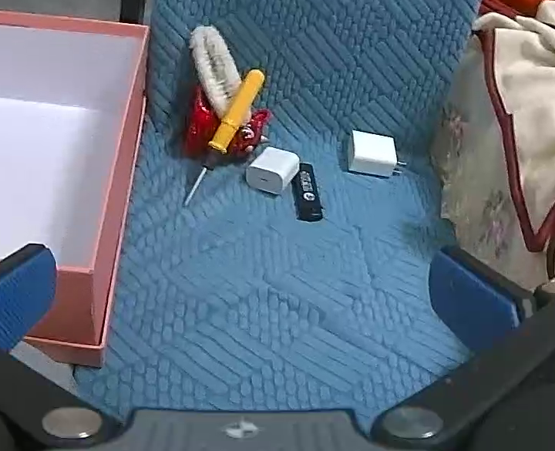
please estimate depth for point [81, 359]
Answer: 42.4 centimeters
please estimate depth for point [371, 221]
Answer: 62.1 centimeters
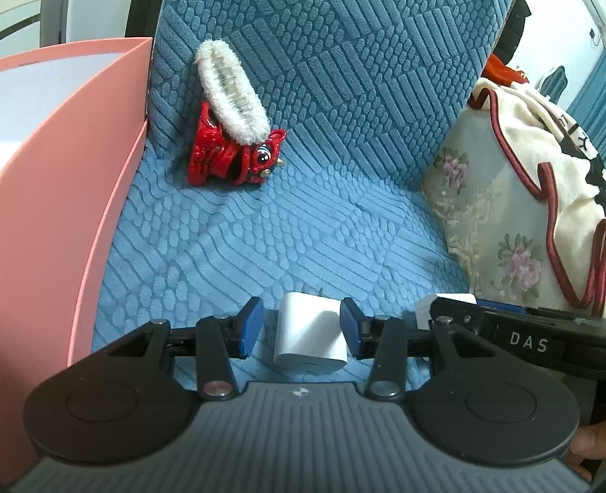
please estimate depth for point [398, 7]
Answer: 20.2 centimeters
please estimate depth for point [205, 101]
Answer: 21.7 centimeters
